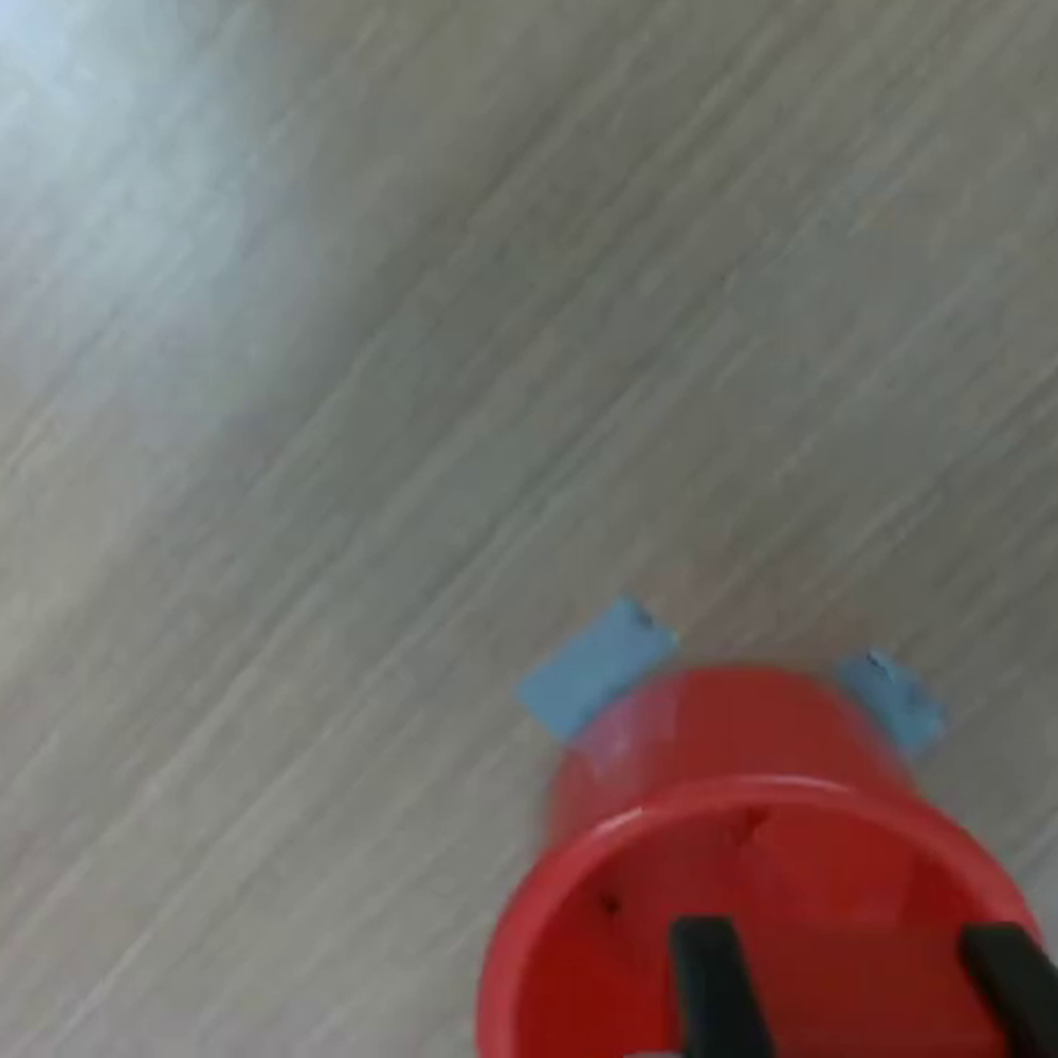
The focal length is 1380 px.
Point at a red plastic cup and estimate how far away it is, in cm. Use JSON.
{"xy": [733, 792], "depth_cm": 21.8}
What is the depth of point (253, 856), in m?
0.31
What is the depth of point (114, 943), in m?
0.31
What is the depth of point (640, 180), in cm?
26.6
